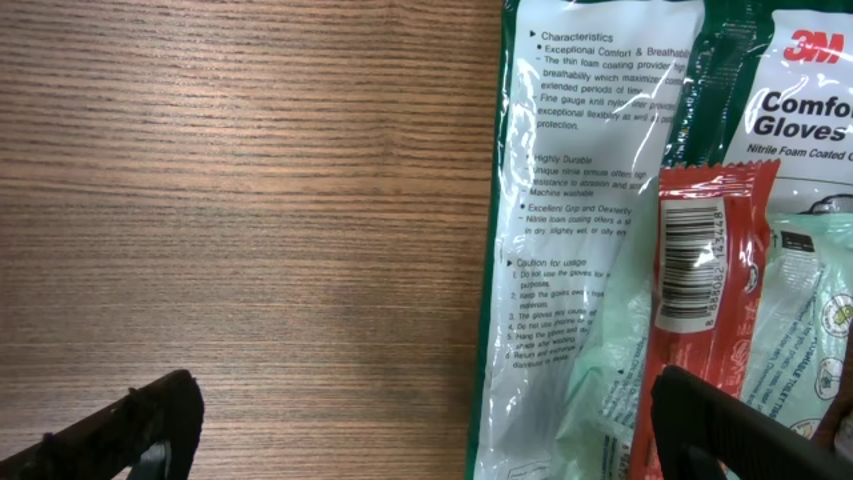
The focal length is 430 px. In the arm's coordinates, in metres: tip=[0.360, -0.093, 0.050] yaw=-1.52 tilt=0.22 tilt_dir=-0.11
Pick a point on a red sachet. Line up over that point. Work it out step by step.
Red sachet: at (712, 199)
Where the gripper would land: (419, 298)
Error right in the image ≈ 0.065 m
Error up in the image ≈ 0.042 m
Image right, in the arm's axes = (cos(yaw), sin(yaw)) = (cos(-1.52), sin(-1.52)) = (0.051, -0.999)
Image up, in the arm's axes = (-sin(yaw), cos(yaw)) = (0.999, 0.051)
Move = error right × image right + error up × image up = 0.065 × (0.051, -0.999) + 0.042 × (0.999, 0.051) = (0.045, -0.063) m
Goal = tip + move = (0.360, -0.093) + (0.045, -0.063) = (0.405, -0.156) m
Length of the move = √(0.045² + (-0.063)²) = 0.077 m
Lined up already (within 0.02 m)? 0.077 ≥ 0.02, so no
